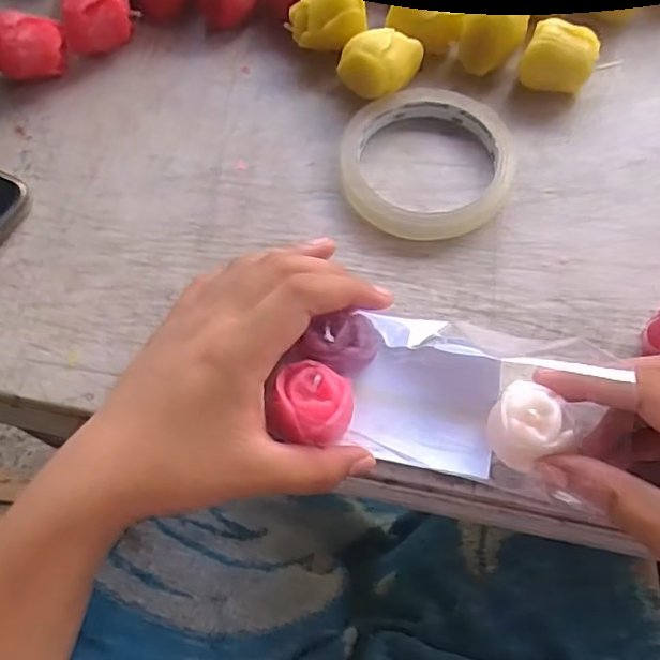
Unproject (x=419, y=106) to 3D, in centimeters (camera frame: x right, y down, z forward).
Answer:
(5.1, -12.6, 36.4)

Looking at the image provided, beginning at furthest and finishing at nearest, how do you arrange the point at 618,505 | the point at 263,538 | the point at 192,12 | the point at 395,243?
the point at 192,12
the point at 263,538
the point at 395,243
the point at 618,505

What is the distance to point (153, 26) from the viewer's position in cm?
41.1

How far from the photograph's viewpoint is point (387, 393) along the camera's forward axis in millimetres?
302

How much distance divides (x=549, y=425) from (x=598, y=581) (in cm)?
23.5

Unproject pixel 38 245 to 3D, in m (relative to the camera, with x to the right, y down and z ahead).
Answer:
(-0.156, -0.045, 0.343)

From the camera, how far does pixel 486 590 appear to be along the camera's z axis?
42.9cm

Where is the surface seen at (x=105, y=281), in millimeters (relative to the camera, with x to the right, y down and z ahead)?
(-117, -25, 336)

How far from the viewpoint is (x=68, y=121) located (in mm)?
381

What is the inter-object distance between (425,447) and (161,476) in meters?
0.118

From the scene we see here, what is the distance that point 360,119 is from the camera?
0.357 m

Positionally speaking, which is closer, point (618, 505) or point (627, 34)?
point (618, 505)

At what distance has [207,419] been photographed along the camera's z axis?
252mm

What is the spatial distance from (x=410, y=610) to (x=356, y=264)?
0.267 meters

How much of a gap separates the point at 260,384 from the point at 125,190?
0.540 feet

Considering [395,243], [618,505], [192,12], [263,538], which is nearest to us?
[618,505]

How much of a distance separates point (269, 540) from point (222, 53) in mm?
297

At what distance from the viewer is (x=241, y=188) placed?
1.166 ft

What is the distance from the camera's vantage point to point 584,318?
1.028ft

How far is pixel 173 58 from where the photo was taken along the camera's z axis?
1.315 ft

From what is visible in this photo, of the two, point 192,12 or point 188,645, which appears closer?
point 188,645

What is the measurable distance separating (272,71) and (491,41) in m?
0.129

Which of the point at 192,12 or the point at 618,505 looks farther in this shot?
the point at 192,12
